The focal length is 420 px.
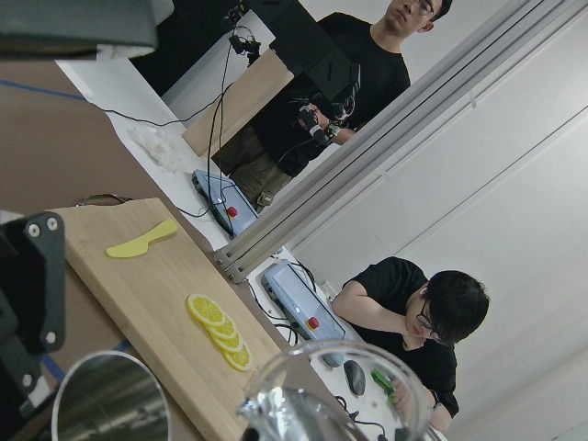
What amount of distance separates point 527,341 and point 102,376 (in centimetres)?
287.4

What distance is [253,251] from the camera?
708mm

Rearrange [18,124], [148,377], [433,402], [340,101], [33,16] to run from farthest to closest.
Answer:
1. [433,402]
2. [340,101]
3. [18,124]
4. [148,377]
5. [33,16]

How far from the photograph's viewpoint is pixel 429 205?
252.5 centimetres

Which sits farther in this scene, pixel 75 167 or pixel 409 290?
pixel 409 290

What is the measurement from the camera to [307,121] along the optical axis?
52.02 inches

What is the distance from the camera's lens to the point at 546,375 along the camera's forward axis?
225.8cm

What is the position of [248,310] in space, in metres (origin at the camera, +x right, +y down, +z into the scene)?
(-0.074, 0.145, 0.670)

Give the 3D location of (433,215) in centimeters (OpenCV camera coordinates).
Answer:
(82.2, -2.2, 253.1)

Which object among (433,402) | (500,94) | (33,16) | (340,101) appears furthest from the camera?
(500,94)

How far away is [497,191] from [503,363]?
3.431 feet

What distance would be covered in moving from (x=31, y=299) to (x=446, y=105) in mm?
602

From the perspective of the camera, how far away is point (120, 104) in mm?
1153

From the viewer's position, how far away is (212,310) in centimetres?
57.2

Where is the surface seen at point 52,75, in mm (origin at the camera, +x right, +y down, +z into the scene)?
(-414, -245, 724)

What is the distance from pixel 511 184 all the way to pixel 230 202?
1.876 metres

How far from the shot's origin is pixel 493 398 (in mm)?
2423

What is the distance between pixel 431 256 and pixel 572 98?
115.6 centimetres

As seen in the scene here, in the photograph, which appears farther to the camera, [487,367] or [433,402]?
[487,367]

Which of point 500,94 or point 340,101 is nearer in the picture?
point 340,101

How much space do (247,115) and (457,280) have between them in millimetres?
840

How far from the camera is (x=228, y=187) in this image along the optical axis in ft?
4.231

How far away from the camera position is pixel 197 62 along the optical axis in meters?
2.559
